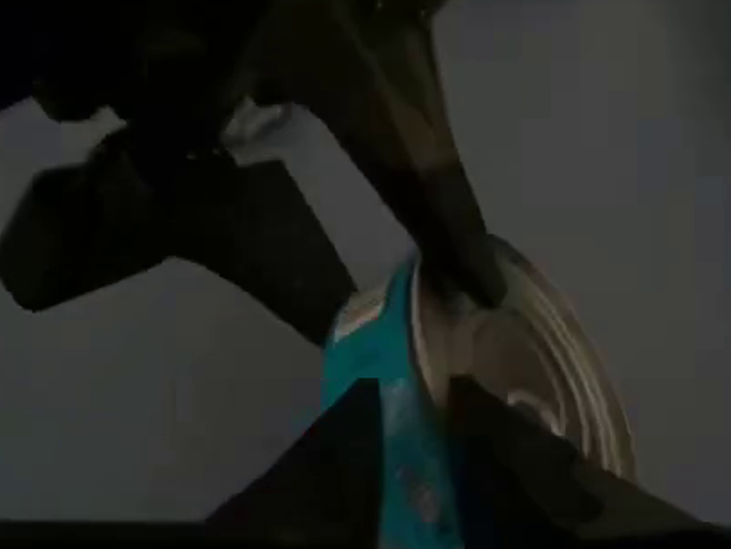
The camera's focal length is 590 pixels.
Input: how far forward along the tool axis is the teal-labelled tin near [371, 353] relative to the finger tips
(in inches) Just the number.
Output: 0.4
